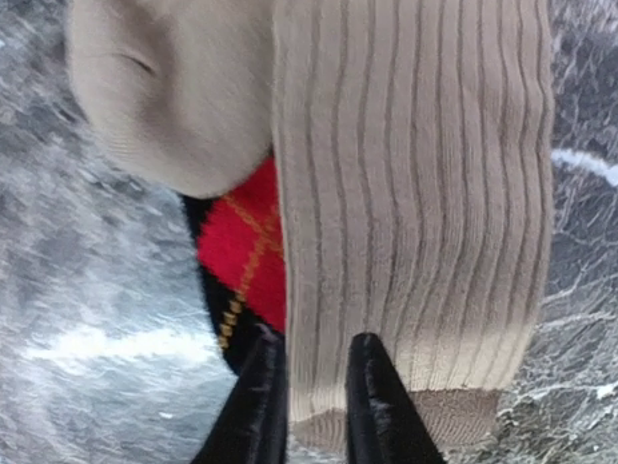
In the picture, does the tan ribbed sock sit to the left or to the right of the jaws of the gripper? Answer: right
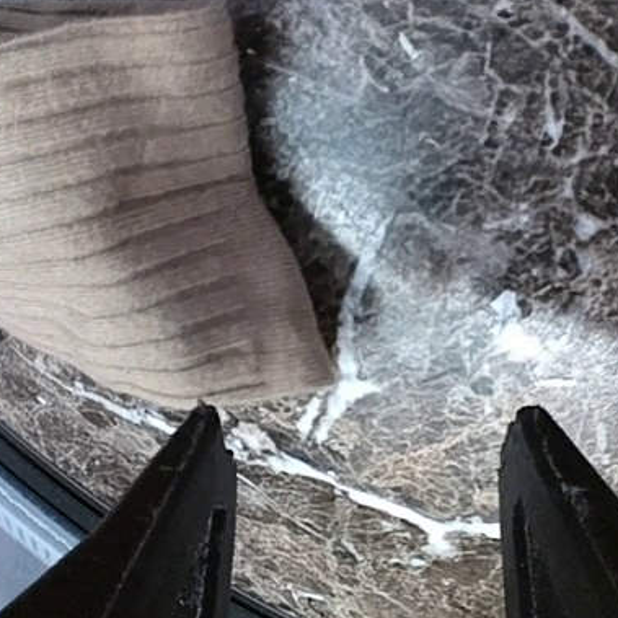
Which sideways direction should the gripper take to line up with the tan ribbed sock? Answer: left
